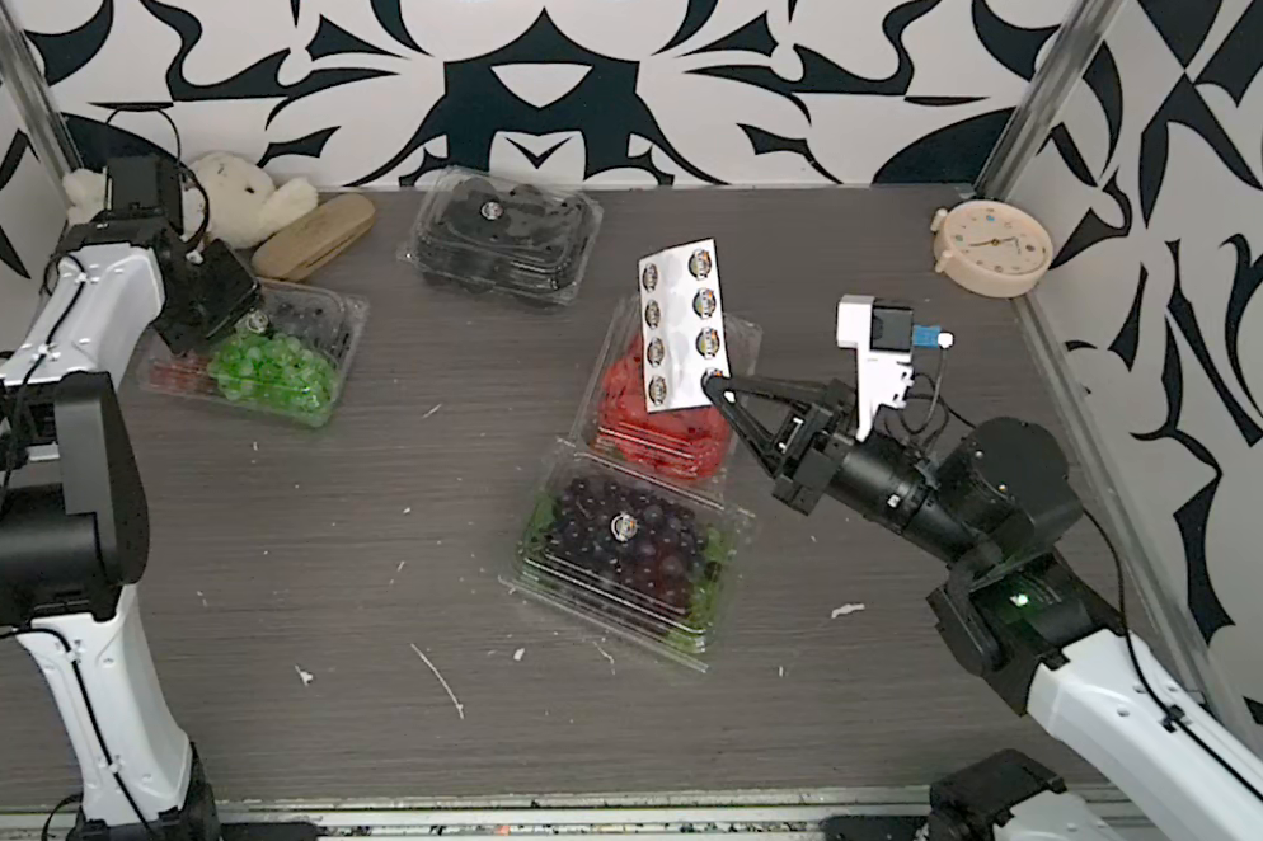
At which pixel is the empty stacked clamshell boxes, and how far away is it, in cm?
(479, 224), 109.0 cm
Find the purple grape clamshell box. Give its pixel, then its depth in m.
(652, 563), 0.842 m
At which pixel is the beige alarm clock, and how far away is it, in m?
(984, 248), 1.139 m
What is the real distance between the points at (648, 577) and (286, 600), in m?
0.335
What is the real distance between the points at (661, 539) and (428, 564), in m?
0.222
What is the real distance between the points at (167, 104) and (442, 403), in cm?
50.2
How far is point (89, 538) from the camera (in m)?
0.530
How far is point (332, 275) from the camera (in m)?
1.140
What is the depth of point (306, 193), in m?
1.147
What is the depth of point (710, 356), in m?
0.691
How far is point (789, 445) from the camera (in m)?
0.656
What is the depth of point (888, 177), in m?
1.262
